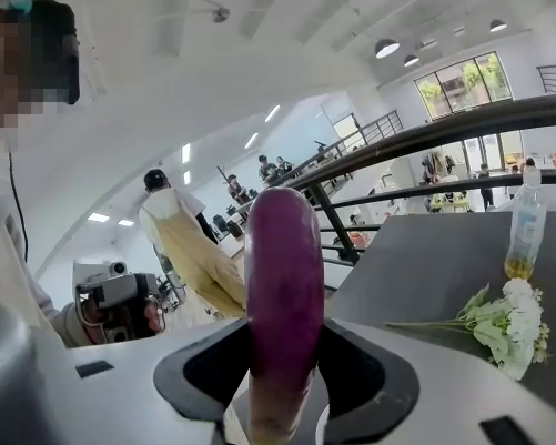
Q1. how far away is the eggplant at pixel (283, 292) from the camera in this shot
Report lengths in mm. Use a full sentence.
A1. The camera is separated from the eggplant at pixel (283, 292) by 70 millimetres.

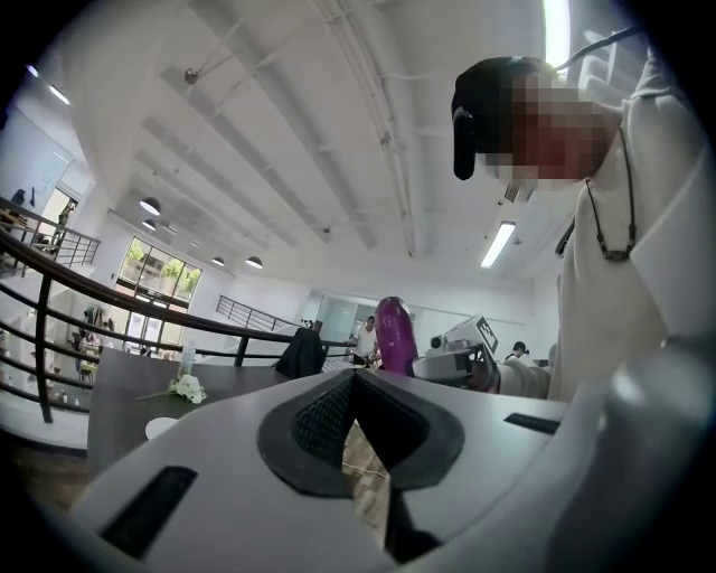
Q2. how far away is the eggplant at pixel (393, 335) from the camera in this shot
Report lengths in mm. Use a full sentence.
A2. The camera is separated from the eggplant at pixel (393, 335) by 178 millimetres.

